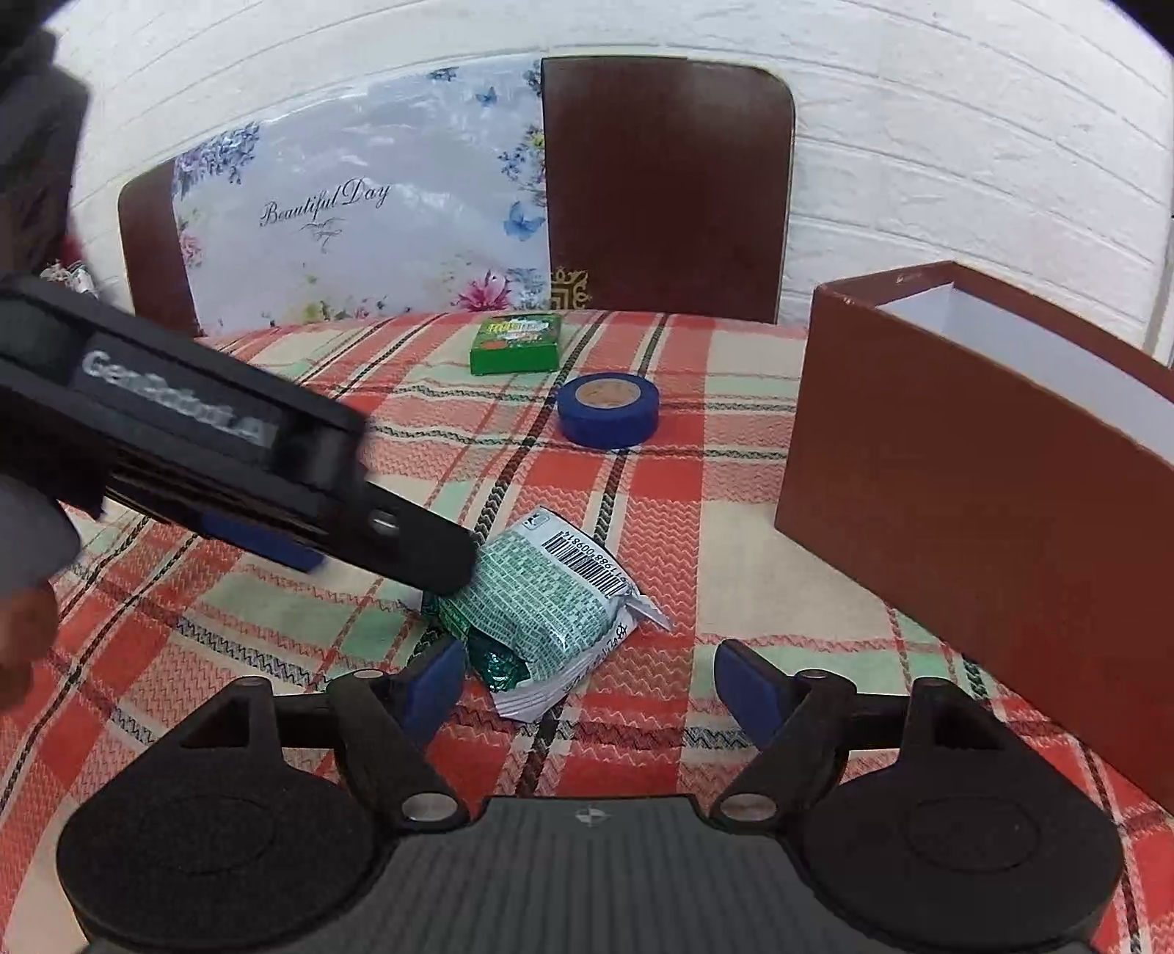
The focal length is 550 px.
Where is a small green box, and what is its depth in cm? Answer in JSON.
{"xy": [511, 343], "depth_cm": 33.0}
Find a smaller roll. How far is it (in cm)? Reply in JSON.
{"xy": [605, 412], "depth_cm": 26.6}
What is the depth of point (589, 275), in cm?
43.0
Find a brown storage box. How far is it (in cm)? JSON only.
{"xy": [980, 461], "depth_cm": 12.8}
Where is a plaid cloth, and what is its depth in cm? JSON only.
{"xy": [165, 614], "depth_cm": 17.1}
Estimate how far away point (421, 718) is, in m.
0.10
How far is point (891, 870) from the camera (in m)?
0.04
